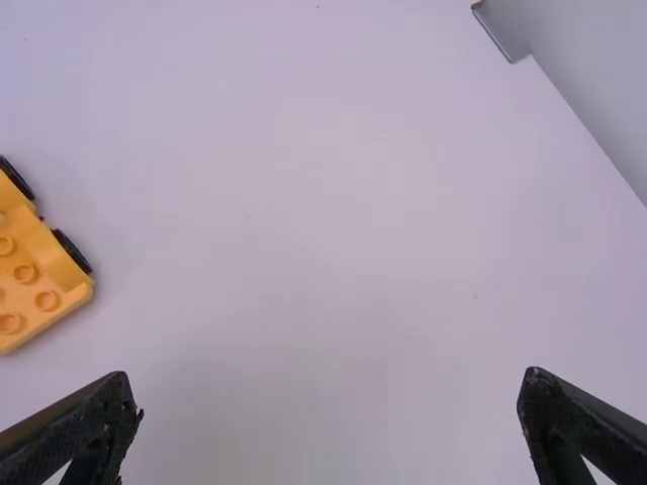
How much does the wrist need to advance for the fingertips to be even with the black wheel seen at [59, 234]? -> 102 mm
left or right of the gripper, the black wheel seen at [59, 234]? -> left
